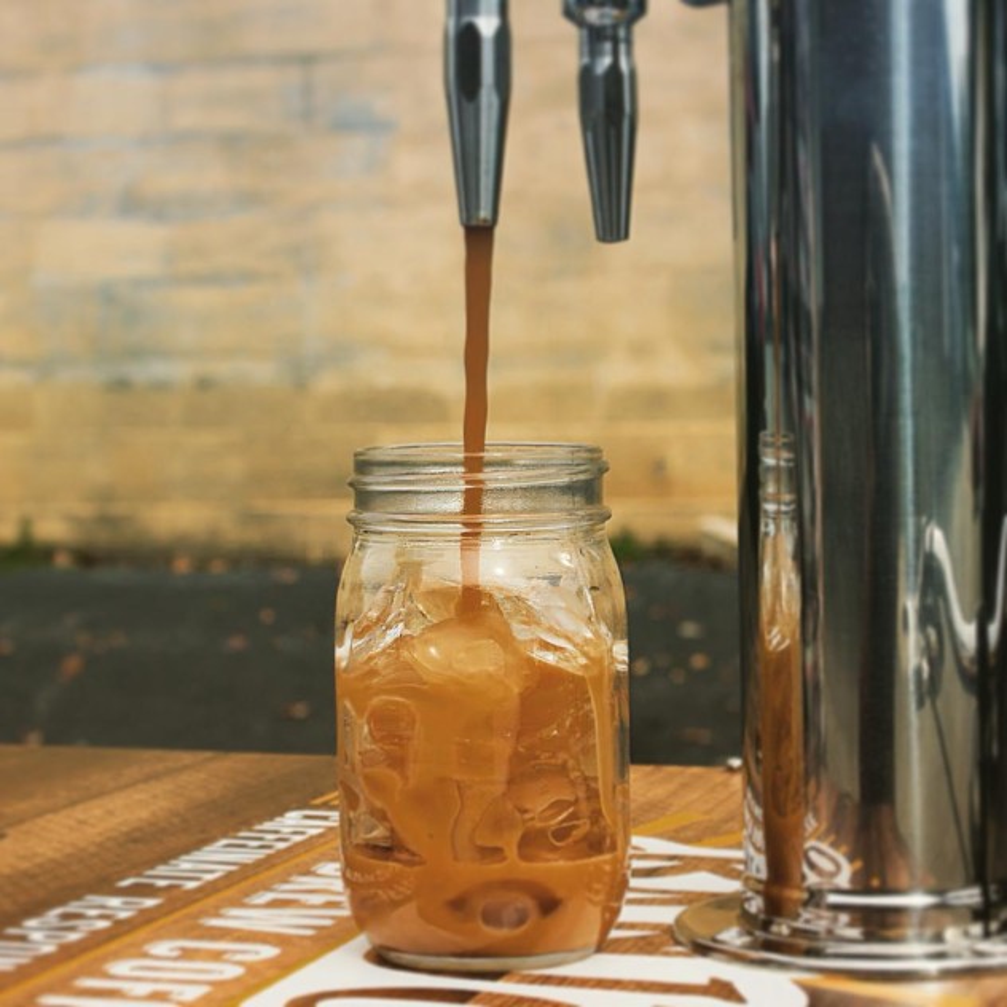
A ruler laid along the glass jar near (480, 706) would read about 137 millimeters.
The straight-line distance between the glass jar near (480, 706) and the jar rim near (493, 480) is 62 millimeters.
The true width of the glass jar near (480, 706) is 77 millimeters.
